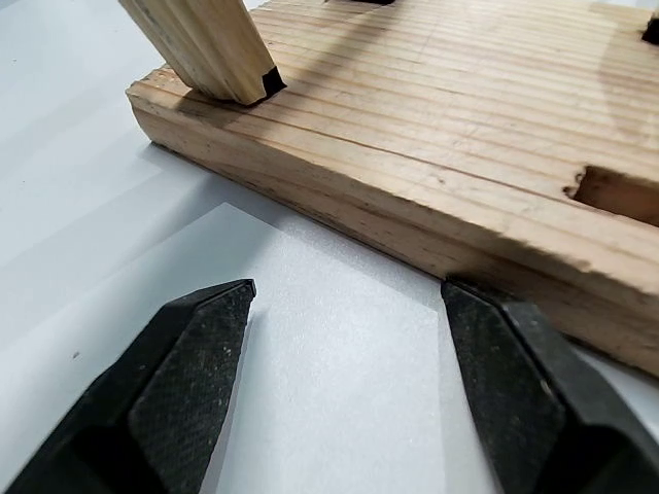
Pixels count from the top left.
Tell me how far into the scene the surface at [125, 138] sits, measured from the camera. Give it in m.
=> approx. 0.179 metres
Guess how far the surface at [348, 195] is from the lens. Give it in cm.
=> approx. 10.2 centimetres
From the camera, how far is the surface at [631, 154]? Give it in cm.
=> approx. 8.9 centimetres
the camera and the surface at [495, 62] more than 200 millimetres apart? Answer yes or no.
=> no
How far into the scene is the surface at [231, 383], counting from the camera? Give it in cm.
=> approx. 8.8 centimetres
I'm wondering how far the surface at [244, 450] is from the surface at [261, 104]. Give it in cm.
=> approx. 12.3 centimetres
